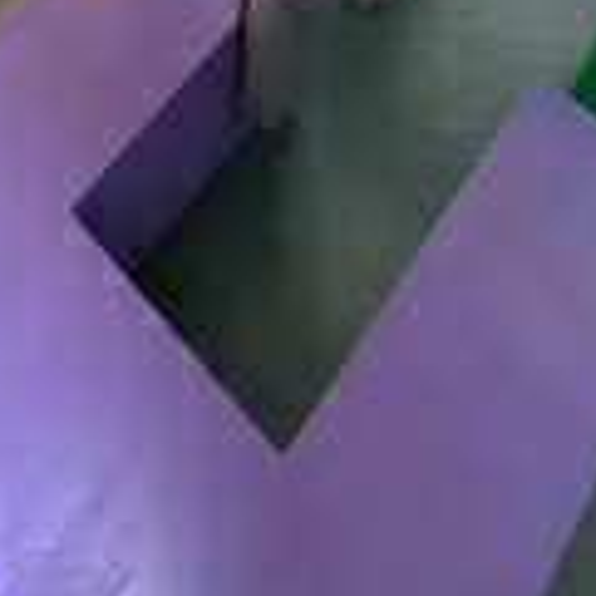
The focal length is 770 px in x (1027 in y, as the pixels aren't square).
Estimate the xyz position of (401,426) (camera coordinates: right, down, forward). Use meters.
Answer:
(0.014, 0.013, 0.113)

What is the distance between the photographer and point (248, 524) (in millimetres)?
104

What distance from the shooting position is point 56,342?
0.109 meters

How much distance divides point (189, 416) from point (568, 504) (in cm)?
5.1

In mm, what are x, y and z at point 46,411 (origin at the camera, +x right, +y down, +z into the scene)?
(-35, 12, 106)

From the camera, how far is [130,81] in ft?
0.418

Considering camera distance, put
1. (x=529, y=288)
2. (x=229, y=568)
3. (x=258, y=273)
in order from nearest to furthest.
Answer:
(x=229, y=568) → (x=529, y=288) → (x=258, y=273)

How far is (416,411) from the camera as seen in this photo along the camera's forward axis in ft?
0.373

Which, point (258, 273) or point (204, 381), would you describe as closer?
point (204, 381)

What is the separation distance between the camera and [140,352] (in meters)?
0.111

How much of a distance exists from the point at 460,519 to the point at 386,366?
1.8cm

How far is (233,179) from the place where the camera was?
0.150m

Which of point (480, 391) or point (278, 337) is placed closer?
point (480, 391)

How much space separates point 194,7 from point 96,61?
20 millimetres

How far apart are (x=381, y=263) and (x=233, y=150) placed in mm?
33

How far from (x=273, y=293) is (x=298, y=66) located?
32 millimetres

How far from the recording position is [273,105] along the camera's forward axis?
0.145 meters

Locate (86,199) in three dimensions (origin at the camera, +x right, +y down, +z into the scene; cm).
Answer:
(-3.4, -1.2, 12.0)

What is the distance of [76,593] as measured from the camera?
0.098 metres

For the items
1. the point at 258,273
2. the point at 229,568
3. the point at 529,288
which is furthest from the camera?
the point at 258,273

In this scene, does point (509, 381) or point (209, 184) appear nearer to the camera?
point (509, 381)

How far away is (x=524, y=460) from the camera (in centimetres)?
11.4

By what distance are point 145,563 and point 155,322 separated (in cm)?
2.6
